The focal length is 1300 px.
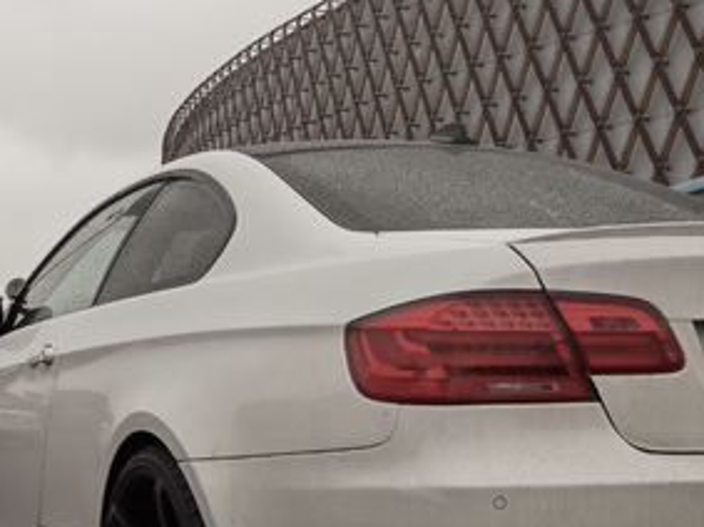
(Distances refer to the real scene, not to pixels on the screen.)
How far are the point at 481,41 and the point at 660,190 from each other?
35735 millimetres

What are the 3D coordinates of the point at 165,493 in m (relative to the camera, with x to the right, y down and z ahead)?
(-0.39, 0.48, 2.68)

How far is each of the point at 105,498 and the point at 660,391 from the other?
140cm

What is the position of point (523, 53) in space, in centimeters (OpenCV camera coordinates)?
(471, -581, 3679)

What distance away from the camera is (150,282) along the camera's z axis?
3.25 metres

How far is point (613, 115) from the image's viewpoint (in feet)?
110

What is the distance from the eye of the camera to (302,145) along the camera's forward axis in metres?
3.26

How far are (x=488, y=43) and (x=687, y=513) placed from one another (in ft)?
121

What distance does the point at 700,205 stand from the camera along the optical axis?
3.35 meters

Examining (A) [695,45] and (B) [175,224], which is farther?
(A) [695,45]

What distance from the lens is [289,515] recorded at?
7.62 ft

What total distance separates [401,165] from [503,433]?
1.14 metres

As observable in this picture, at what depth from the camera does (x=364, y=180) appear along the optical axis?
9.85ft

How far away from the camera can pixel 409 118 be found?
41.5m

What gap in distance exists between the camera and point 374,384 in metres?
2.25

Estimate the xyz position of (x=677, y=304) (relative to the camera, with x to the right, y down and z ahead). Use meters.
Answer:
(0.56, 0.07, 2.30)

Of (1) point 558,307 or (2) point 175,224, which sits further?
(2) point 175,224

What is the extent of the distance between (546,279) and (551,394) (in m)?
0.20

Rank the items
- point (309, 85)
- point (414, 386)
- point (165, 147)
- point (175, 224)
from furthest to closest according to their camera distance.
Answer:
point (165, 147), point (309, 85), point (175, 224), point (414, 386)

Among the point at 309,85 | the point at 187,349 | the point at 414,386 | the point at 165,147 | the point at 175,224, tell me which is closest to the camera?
the point at 414,386

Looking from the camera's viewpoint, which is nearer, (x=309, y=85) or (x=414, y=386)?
(x=414, y=386)

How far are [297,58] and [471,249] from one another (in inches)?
1828

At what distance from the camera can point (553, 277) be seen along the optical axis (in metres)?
2.27
